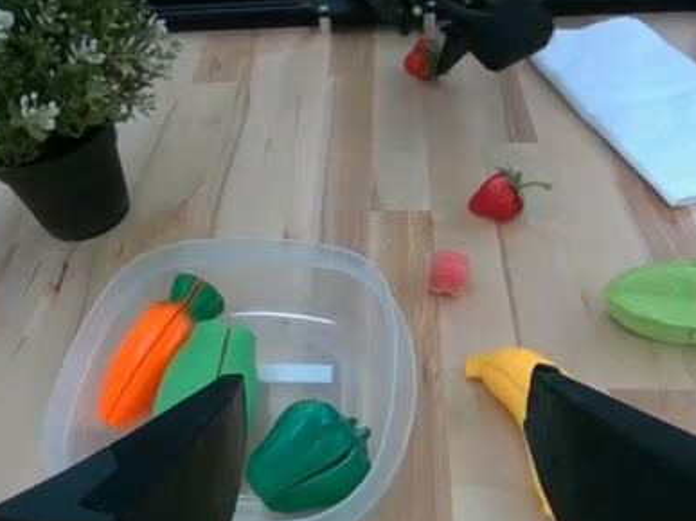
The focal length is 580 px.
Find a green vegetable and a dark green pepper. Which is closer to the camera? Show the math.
Green vegetable: pixel (687, 304), depth ≈ 30.9 cm
Dark green pepper: pixel (308, 466), depth ≈ 25.5 cm
Compare the depths: 25.5 < 30.9
Closer to the camera: dark green pepper
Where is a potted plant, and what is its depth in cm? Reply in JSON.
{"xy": [8, 56], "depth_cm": 29.6}
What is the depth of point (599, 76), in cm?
50.4
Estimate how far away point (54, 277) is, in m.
0.402
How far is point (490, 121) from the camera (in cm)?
48.5
